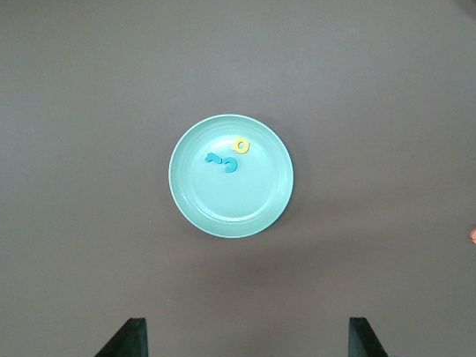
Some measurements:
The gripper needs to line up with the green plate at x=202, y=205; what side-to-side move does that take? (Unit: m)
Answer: 0.104 m left
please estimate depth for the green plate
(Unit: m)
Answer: about 0.568 m
